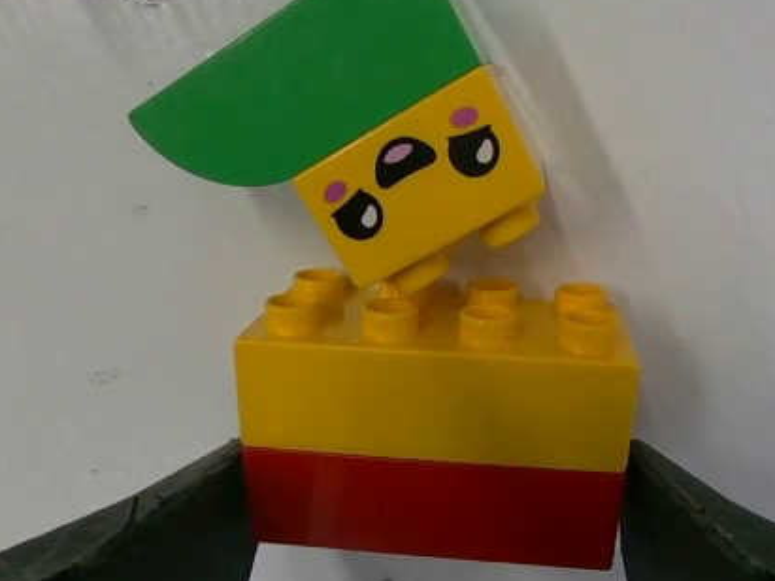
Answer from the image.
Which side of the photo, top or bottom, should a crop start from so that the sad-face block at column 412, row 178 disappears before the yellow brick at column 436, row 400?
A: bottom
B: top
B: top
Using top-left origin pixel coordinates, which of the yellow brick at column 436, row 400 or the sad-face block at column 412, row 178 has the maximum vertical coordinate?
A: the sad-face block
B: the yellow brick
B: the yellow brick
